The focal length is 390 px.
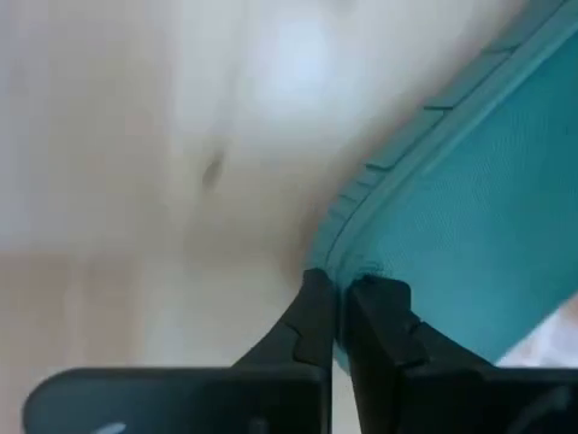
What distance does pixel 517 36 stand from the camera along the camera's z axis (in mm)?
117

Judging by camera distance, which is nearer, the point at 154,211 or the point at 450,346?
the point at 450,346

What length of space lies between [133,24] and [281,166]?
5.1cm

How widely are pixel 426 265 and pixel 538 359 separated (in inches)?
4.39

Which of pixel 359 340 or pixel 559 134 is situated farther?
pixel 559 134

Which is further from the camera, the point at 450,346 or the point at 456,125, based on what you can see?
the point at 456,125

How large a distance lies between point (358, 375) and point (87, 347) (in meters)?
0.078

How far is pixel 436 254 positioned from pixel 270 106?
0.068 m

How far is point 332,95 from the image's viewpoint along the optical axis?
0.369 ft

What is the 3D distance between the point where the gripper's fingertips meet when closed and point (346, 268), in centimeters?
0.7

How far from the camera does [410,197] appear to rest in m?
0.110

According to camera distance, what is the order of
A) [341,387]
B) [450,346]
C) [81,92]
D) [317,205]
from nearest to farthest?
1. [450,346]
2. [81,92]
3. [317,205]
4. [341,387]

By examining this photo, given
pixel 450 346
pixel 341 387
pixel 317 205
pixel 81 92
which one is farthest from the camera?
pixel 341 387

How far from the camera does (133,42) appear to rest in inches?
3.67

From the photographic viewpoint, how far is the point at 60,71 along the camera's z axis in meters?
0.090

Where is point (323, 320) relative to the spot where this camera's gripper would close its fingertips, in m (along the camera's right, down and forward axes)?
(-0.007, 0.001, -0.034)

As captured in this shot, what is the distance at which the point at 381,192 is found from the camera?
0.109 metres

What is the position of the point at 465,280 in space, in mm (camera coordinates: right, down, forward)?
(59, 21, 128)

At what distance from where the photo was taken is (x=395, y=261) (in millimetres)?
117

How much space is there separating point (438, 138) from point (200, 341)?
0.094 meters

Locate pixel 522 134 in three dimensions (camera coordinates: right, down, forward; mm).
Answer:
(72, -26, 118)

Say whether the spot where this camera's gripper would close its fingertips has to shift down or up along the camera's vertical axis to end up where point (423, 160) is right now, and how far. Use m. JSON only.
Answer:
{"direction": "up", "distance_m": 0.034}

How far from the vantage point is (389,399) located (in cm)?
6.3

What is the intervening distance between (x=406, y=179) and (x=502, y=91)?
3.8 cm

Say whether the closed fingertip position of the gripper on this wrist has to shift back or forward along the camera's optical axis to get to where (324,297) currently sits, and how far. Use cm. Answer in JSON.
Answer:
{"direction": "back", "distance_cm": 2.2}

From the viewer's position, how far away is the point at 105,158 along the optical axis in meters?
0.099

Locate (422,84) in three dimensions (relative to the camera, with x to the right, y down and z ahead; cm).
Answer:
(4.1, -4.1, 12.0)
